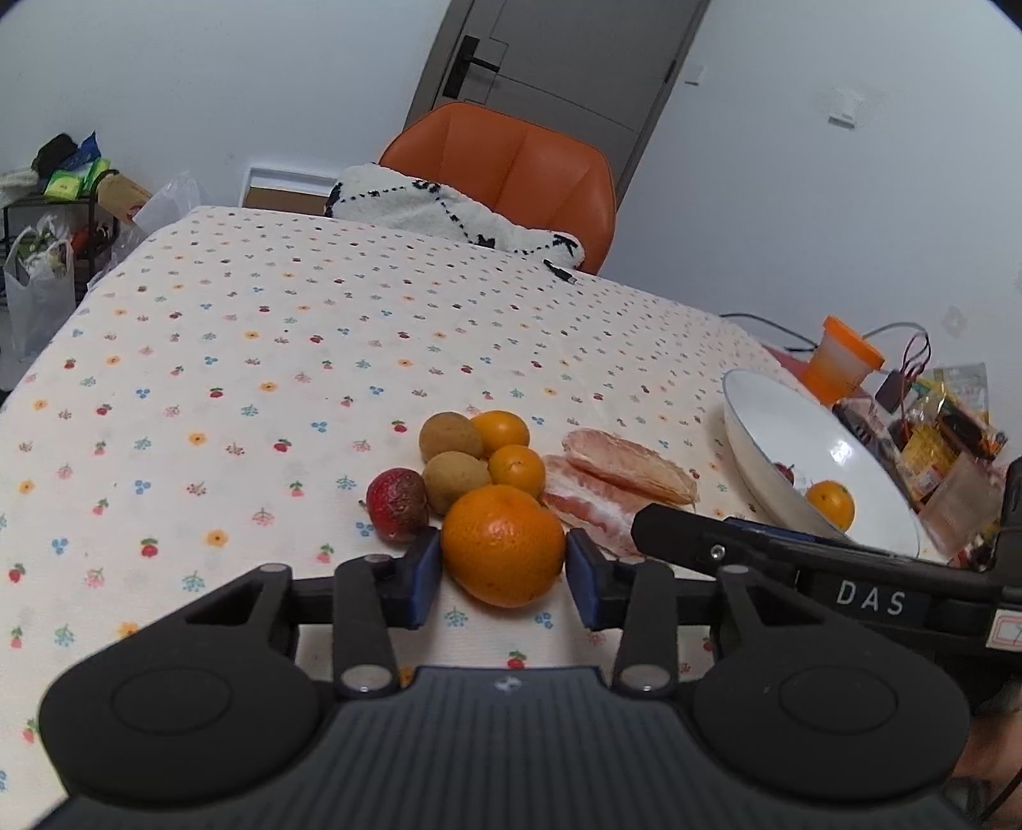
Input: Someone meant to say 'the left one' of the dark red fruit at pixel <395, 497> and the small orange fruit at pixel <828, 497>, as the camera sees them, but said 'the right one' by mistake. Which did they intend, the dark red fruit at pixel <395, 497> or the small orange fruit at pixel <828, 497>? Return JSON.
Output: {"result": "the dark red fruit"}
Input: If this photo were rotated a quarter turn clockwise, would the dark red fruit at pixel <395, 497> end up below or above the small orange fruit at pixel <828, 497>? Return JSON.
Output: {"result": "above"}
